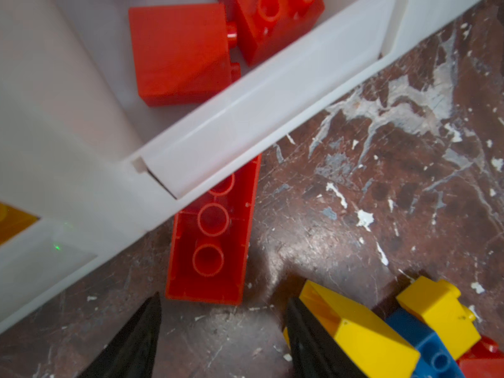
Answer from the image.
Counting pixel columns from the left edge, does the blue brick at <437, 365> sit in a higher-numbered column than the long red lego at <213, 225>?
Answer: yes
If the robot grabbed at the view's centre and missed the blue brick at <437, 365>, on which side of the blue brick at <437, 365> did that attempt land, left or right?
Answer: left
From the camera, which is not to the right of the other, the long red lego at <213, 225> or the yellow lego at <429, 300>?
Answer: the long red lego
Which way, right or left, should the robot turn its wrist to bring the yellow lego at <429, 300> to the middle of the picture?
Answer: right
